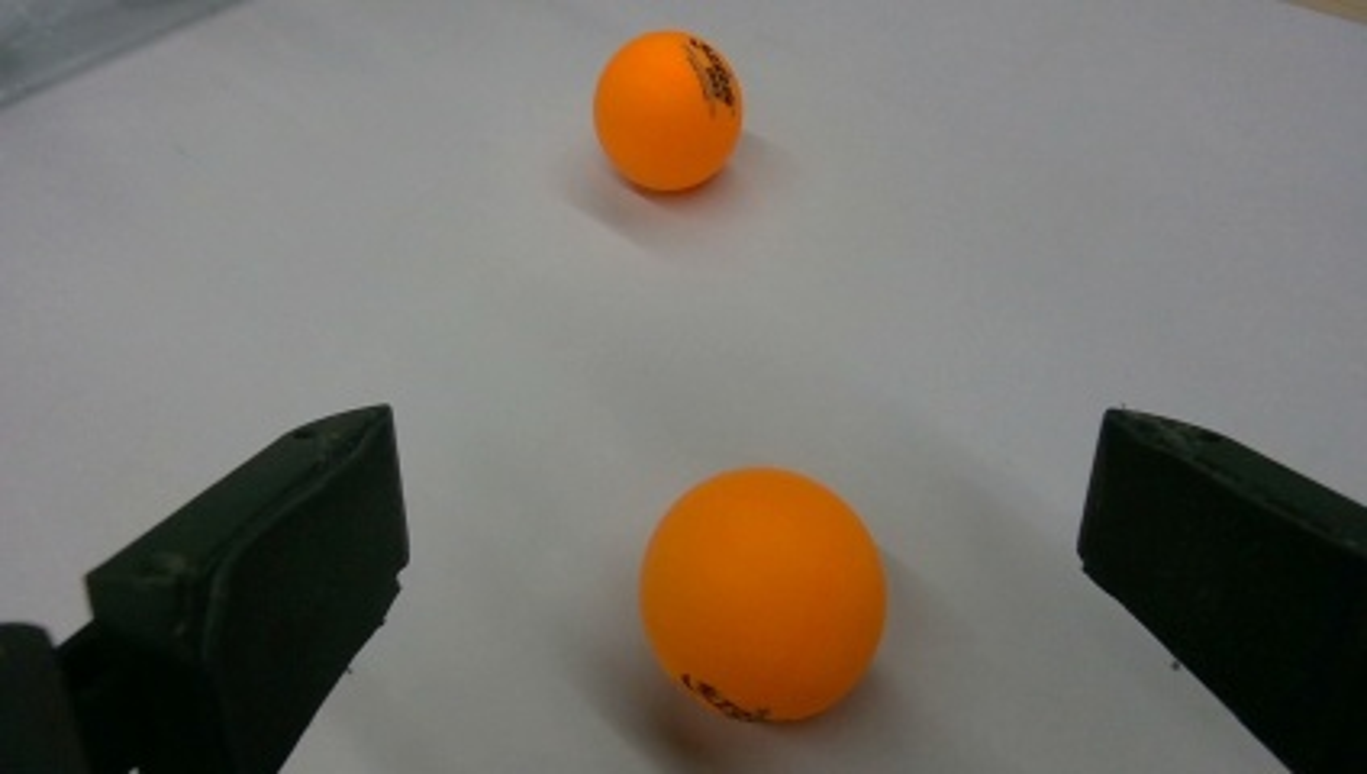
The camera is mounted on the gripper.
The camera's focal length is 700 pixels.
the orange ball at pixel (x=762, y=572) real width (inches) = 1.5
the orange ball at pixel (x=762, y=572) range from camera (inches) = 3.9
